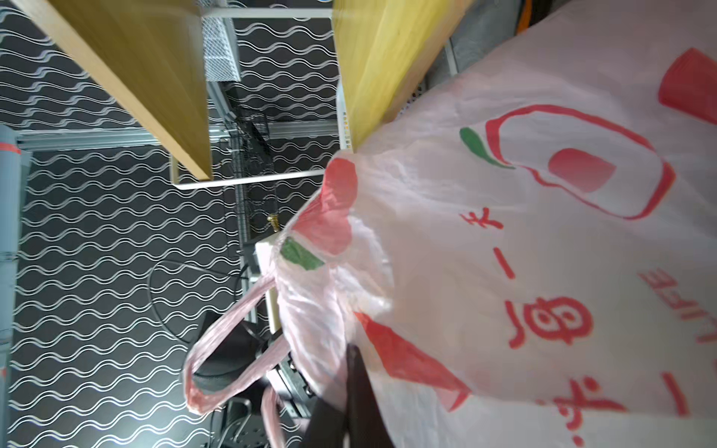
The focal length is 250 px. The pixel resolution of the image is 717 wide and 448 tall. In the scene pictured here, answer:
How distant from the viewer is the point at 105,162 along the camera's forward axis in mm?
719

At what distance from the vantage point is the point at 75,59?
111 millimetres

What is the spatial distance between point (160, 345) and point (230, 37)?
0.72 m

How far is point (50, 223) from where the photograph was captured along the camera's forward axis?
2.176ft

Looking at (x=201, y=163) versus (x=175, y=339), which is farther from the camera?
(x=175, y=339)

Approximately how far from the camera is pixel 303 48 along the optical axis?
1.861 feet

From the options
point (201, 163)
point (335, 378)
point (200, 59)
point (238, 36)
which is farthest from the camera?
point (238, 36)

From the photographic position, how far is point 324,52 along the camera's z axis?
0.59 meters

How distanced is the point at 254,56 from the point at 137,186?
1.634 ft

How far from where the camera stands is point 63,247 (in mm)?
659

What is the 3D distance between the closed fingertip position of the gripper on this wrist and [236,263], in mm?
727

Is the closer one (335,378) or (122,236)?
(335,378)

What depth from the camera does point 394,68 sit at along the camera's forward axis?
175 mm

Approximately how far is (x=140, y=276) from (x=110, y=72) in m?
0.75

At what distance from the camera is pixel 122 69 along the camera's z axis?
131mm

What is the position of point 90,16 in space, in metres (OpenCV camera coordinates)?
(-0.114, -0.084, 0.111)

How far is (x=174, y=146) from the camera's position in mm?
193

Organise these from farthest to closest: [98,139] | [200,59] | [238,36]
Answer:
[98,139] > [238,36] > [200,59]

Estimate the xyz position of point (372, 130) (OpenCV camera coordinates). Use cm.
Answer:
(2.5, -7.5, 23.0)

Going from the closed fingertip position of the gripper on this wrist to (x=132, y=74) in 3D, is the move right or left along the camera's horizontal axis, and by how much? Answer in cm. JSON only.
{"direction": "left", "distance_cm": 11.8}

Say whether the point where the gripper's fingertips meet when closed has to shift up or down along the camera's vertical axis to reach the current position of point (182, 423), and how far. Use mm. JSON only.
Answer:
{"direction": "down", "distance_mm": 449}

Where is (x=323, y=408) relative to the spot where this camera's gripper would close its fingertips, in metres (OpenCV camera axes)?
(-0.005, -0.004, -0.029)

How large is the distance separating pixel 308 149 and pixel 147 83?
715 mm

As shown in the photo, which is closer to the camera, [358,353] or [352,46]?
[358,353]

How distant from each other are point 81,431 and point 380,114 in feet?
3.12

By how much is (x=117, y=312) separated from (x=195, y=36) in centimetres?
71.6

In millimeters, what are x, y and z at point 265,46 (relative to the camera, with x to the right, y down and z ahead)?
(-175, -351, 548)
